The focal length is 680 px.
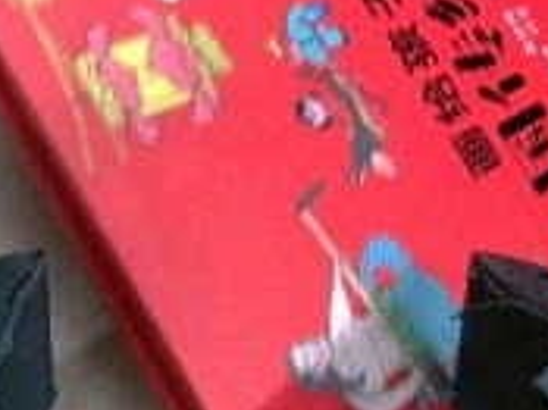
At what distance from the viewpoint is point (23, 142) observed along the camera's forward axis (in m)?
0.09

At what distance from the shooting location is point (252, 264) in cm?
9.1

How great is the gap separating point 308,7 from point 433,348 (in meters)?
0.06

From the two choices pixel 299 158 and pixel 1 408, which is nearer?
pixel 1 408

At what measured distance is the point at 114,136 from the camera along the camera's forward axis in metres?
0.09

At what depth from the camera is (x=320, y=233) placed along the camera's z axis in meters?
0.10

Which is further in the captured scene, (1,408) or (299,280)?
(299,280)

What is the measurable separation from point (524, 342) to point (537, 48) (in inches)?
3.40

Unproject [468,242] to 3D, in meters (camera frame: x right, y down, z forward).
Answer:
(0.030, 0.006, 0.111)

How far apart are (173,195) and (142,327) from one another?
18mm

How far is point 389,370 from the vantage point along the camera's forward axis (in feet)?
0.31

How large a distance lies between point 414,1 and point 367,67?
0.082 feet

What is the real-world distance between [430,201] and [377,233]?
0.01m

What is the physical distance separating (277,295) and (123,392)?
0.142 feet

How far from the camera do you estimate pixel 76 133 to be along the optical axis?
0.09 metres

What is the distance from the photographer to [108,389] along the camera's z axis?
0.12 meters

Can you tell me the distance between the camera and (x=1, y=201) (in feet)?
0.40

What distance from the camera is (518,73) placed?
14.2cm

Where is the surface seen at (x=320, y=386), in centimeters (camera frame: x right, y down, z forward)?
(0.6, 2.4, 8.9)

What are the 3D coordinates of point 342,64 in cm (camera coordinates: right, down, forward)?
(1.1, -2.2, 11.4)
